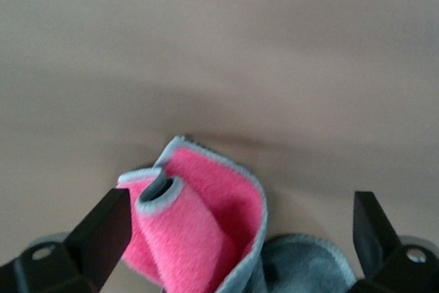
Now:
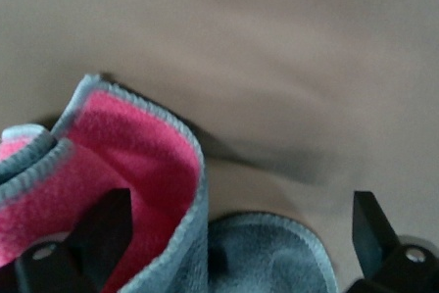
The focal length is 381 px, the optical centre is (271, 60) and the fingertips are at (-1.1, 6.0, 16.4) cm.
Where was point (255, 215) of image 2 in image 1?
[294, 235]
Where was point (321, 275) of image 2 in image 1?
[347, 286]
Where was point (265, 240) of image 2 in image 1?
[303, 251]
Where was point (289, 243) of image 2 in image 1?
[321, 254]
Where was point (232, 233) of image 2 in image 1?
[278, 250]
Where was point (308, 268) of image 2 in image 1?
[336, 280]
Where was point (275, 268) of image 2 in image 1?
[313, 273]
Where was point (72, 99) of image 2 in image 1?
[164, 154]
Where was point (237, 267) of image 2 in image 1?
[285, 273]
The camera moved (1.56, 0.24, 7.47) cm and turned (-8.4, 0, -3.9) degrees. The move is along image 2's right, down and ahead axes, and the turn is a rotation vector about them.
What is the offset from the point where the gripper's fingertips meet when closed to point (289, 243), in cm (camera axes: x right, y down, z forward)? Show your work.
Same point in image 1: (321, 254)
Lens distortion: small
Without the rotation = (321, 254) rotated by (8.4, 0, 3.9) degrees = (307, 191)
Disparity in y = 191 - 243 = -52 px
Pixels from centre = 191 - 60 = 131 px
Depth = (focal length * move down - pixels from centre * move ahead) / disparity = (381 * 0.24 - 131 * 7.47) / (-52) = (91.44 - 978.57) / (-52) = -887.13 / (-52) = 17.1 cm
Right of the camera = (x - centre x) * depth / focal length = (289 - 271) * 17.1 / 381 = 0.8 cm
Down from the camera = (y - centre y) * depth / focal length = (243 - 60) * 17.1 / 381 = 8.2 cm
Offset = (right, down, depth) - fingertips = (0.8, 8.2, 17.1) - (-1.1, 6.0, 16.4) = (1.9, 2.2, 0.7) cm
Between the fingers? no
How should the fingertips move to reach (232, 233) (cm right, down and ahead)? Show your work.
Same point in image 1: (278, 250)
Lens distortion: small
Without the rotation = (278, 250) rotated by (8.4, 0, 3.9) degrees = (267, 185)
Disparity in y = 185 - 233 = -48 px
Pixels from centre = 185 - 60 = 125 px
Depth = (focal length * move down - pixels from centre * move ahead) / disparity = (381 * 0.24 - 125 * 7.47) / (-48) = (91.44 - 933.75) / (-48) = -842.31 / (-48) = 17.5 cm
Right of the camera = (x - centre x) * depth / focal length = (232 - 271) * 17.5 / 381 = -1.8 cm
Down from the camera = (y - centre y) * depth / focal length = (233 - 60) * 17.5 / 381 = 7.9 cm
Offset = (right, down, depth) - fingertips = (-1.8, 7.9, 17.5) - (-1.1, 6.0, 16.4) = (-0.7, 1.9, 1.1) cm
Between the fingers? no
